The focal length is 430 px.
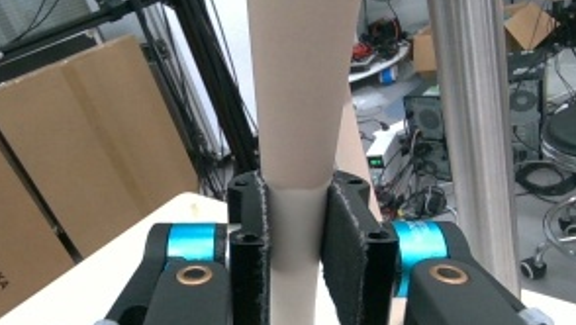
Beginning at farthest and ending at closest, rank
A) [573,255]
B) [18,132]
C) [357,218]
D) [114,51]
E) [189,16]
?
[114,51] → [18,132] → [189,16] → [573,255] → [357,218]

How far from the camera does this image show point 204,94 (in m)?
1.587

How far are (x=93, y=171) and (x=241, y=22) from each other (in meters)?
1.092

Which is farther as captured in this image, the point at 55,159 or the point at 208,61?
the point at 55,159

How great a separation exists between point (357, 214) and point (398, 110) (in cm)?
244.4

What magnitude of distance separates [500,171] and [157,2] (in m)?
1.439

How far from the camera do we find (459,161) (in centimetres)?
14.7

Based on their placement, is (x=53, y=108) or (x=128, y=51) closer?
(x=53, y=108)

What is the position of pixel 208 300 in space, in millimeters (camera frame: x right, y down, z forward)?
(-11, 20, 58)

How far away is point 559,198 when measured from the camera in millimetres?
1451

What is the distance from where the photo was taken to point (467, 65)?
132 mm

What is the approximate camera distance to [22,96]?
173.8 centimetres

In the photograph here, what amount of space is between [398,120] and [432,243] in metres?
2.329

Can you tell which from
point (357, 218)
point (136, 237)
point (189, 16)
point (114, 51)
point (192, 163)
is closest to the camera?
point (357, 218)

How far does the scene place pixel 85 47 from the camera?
2068 millimetres

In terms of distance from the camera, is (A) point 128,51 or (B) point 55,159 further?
(A) point 128,51

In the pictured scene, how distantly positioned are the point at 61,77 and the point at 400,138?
1.525m

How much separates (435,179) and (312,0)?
68.86 inches

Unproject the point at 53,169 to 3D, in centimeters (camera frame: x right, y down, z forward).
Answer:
(-105.5, 2.9, 183.4)

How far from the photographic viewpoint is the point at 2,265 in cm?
174.5

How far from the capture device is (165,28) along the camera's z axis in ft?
4.841

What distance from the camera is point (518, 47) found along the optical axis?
2242 mm

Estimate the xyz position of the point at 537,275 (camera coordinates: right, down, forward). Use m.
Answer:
(0.701, 0.320, 1.240)
